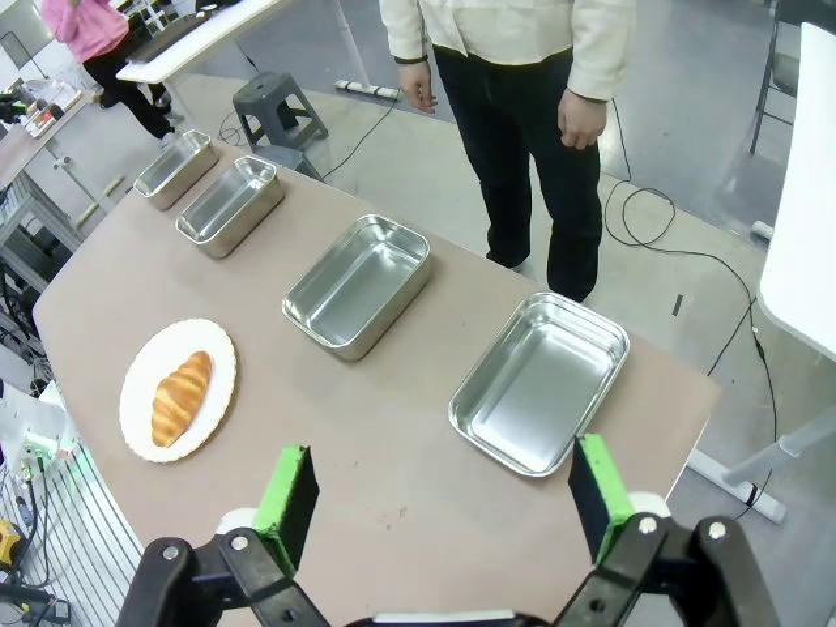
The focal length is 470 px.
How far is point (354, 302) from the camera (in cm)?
62.5
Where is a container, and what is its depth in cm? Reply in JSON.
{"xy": [532, 392], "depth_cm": 50.9}
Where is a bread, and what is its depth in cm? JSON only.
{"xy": [180, 392], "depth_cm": 56.8}
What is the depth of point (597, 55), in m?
0.65
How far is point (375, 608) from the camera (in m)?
0.42
